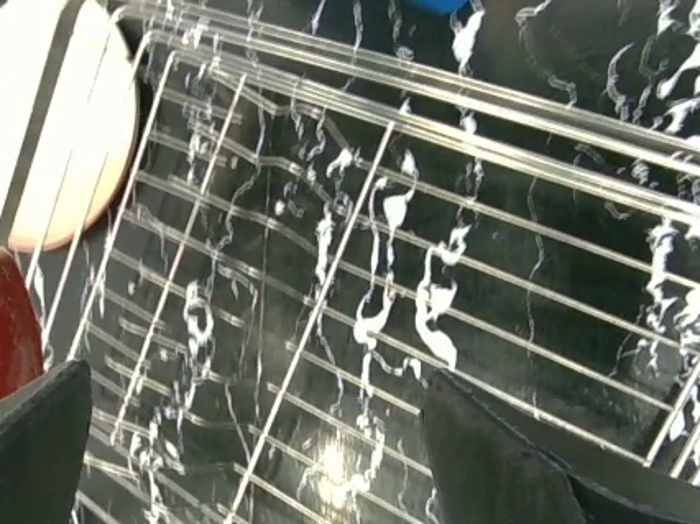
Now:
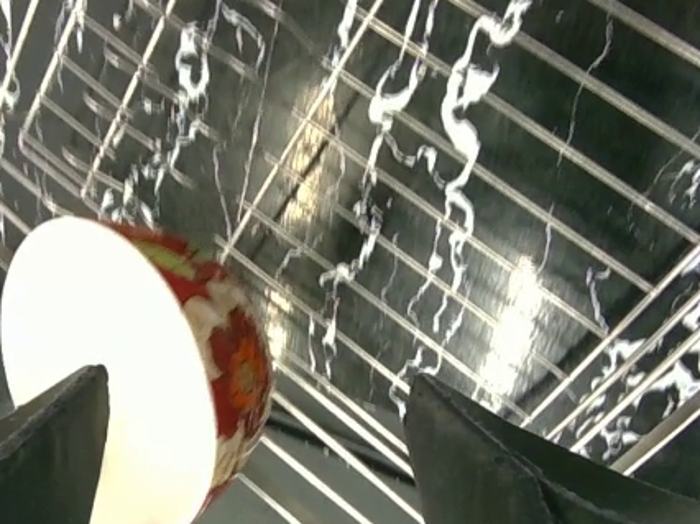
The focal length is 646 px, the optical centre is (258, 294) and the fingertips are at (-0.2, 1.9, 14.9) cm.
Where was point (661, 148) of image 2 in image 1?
[612, 332]
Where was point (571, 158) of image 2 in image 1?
[538, 352]
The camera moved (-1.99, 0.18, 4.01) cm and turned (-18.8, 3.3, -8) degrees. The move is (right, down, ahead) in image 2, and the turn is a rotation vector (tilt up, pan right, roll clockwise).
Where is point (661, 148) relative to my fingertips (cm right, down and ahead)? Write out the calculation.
Same point in image 1: (612, 332)
Lens distortion: small
Corrected for the turn = (612, 332) rotated by (18.8, -3.3, 8) degrees = (578, 166)
Parallax in x = 578 − 661 = -83 px
Pixels from centre = 578 − 258 = 320 px
Depth = (focal length × move right − pixels from centre × move ahead) / parallax = (646 × (-1.99) − 320 × 4.01) / (-83) = (-1285.54 − 1283.2) / (-83) = -2568.74 / (-83) = 30.9 cm
Right of the camera ≈ 19.5 cm
Down from the camera ≈ -7.1 cm
Offset = (right, down, depth) − fingertips = (19.5, -7.1, 30.9) − (-0.2, 1.9, 14.9) = (19.7, -9.0, 16.0) cm
Between the fingers? no
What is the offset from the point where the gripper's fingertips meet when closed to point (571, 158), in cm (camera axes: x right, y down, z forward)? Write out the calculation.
Same point in image 1: (538, 352)
Lens distortion: small
Corrected for the turn = (538, 352) rotated by (18.8, -3.3, 8) degrees = (503, 175)
Parallax in x = 503 − 571 = -68 px
Pixels from centre = 503 − 258 = 245 px
Depth = (focal length × move right − pixels from centre × move ahead) / parallax = (646 × (-1.99) − 245 × 4.01) / (-68) = (-1285.54 − 982.45) / (-68) = -2267.99 / (-68) = 33.4 cm
Right of the camera = (x − centre x) × depth / focal length = (571 − 258) × 33.4 / 646 = 16.2 cm
Down from the camera = (y − centre y) × depth / focal length = (158 − 294) × 33.4 / 646 = -7.0 cm
Offset = (right, down, depth) − fingertips = (16.2, -7.0, 33.4) − (-0.2, 1.9, 14.9) = (16.4, -8.9, 18.5) cm
Between the fingers? no
